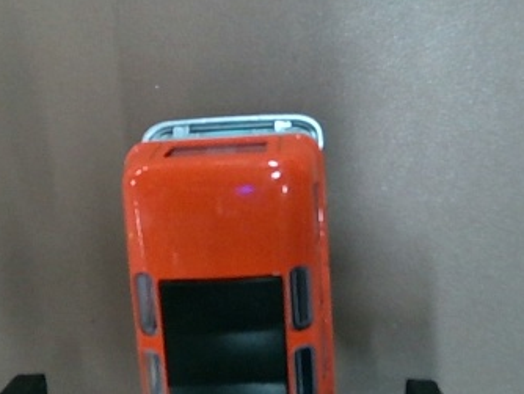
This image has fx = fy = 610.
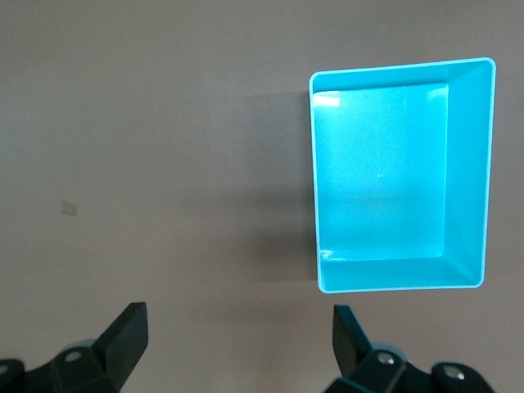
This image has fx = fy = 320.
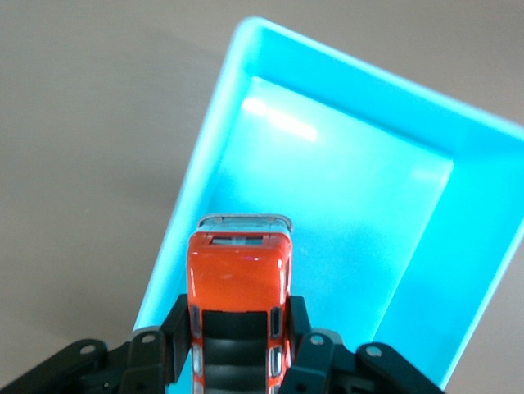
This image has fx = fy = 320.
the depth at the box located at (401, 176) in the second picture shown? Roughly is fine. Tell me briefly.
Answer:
Roughly 533mm.
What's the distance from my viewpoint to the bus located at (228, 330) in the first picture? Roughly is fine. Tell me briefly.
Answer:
Roughly 127mm.
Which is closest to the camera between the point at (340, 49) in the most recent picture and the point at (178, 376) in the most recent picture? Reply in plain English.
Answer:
Should be the point at (178, 376) in the most recent picture.
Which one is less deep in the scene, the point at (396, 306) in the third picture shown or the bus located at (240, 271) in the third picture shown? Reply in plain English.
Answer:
Should be the bus located at (240, 271) in the third picture shown.
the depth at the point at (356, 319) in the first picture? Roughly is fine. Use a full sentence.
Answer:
The camera is 181mm from the point at (356, 319) in the first picture.
